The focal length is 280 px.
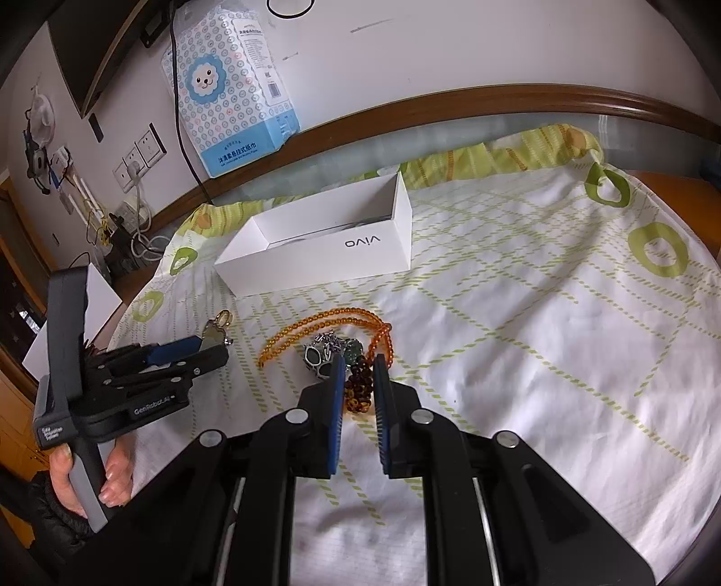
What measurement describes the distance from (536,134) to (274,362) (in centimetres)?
38.4

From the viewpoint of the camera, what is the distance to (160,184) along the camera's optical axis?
1.635ft

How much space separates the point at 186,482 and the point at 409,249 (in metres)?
0.213

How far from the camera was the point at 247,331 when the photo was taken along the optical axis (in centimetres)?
22.7

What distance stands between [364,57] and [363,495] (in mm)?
458

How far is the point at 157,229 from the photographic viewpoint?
560 mm

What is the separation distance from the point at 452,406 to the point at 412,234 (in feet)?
0.530

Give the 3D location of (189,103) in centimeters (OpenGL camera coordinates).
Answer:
(-25.2, 28.8, -28.1)

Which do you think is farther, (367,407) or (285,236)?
(285,236)

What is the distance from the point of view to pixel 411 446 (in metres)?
0.070

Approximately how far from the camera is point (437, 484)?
0.051m

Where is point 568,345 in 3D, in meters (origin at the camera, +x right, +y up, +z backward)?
(0.113, -0.026, -0.116)

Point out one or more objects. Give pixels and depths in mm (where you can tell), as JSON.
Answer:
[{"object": "blue tissue pack", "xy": [230, 86], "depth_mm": 265}, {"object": "orange bead necklace", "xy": [316, 325]}, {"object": "silver-green charm", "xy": [329, 354]}, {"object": "green-patterned tablecloth", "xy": [541, 316], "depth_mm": 134}]

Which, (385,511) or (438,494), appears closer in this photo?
(438,494)

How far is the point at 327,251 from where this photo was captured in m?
0.210

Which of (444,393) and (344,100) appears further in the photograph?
(344,100)

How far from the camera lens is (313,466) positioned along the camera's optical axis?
0.064 m

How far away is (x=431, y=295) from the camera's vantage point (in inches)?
7.30
